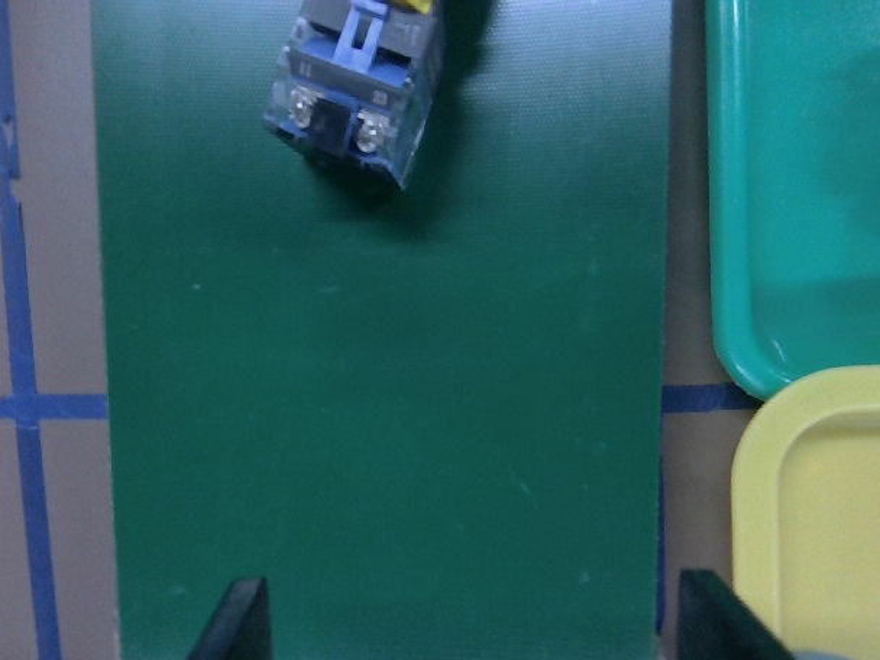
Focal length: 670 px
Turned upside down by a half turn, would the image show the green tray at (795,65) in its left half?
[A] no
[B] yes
B
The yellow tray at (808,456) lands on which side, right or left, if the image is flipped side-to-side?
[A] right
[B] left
B
